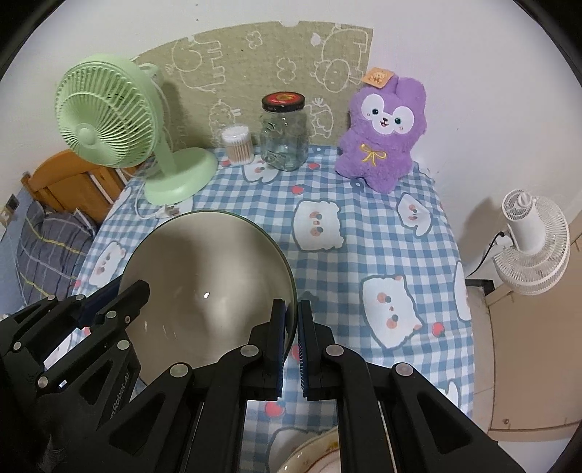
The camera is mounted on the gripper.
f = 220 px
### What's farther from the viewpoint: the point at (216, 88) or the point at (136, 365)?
point at (216, 88)

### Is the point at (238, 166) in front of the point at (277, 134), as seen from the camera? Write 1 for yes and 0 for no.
0

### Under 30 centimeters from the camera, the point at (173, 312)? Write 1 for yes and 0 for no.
1

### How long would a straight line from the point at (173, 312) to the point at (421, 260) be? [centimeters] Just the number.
33.0

